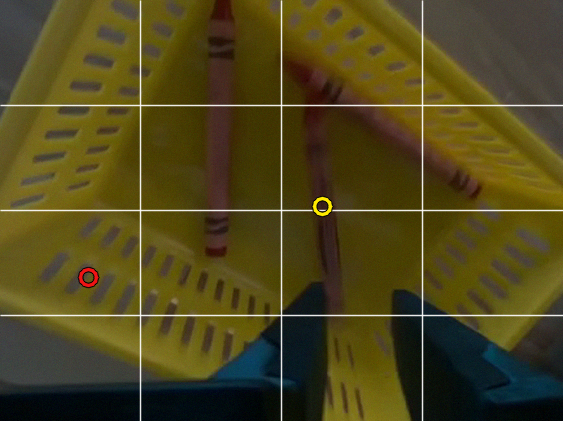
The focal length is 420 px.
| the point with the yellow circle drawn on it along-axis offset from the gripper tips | 6 cm |
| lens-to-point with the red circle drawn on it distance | 13 cm |
